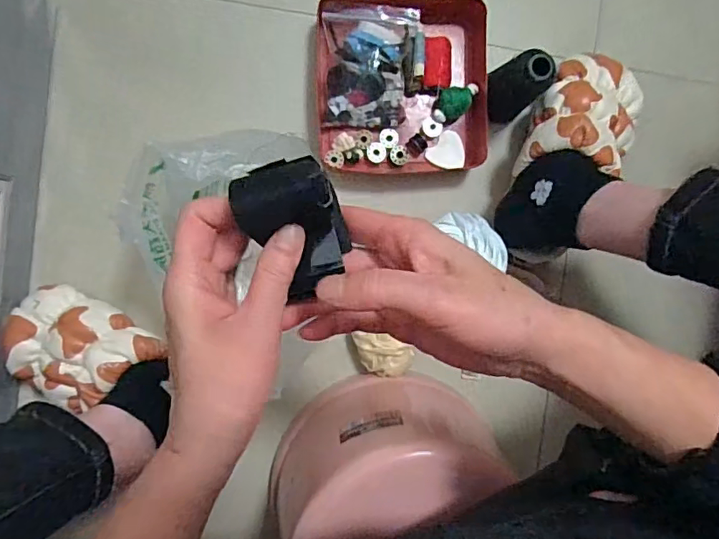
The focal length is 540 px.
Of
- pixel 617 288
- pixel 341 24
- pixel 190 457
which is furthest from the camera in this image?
pixel 617 288

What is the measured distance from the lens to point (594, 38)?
0.60m

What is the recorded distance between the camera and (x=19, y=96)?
0.49m

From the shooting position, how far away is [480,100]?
56.8 centimetres

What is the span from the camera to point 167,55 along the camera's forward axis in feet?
1.90

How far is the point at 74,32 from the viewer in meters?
0.55

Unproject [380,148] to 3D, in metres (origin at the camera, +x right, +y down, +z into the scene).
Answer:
(0.023, -0.129, 0.573)

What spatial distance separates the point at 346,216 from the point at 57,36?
17.80 inches

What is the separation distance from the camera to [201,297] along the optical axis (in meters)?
0.25

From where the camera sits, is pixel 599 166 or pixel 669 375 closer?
pixel 669 375

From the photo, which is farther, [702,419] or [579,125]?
[579,125]

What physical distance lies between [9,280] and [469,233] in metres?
0.44

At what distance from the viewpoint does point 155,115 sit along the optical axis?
57.6 centimetres

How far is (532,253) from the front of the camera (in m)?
0.57

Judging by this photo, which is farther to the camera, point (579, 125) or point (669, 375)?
point (579, 125)

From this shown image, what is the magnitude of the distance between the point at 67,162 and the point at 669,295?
26.65 inches

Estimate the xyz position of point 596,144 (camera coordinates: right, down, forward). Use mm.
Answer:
(220, -116, 502)

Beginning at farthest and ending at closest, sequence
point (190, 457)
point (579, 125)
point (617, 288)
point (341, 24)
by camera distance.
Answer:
point (617, 288) > point (341, 24) > point (579, 125) > point (190, 457)

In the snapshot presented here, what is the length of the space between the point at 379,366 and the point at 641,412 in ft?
1.09

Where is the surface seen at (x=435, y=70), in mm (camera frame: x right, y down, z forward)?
(79, -209, 564)

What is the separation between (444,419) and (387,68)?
362 mm

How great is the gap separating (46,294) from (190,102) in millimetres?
251

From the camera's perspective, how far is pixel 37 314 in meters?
0.49
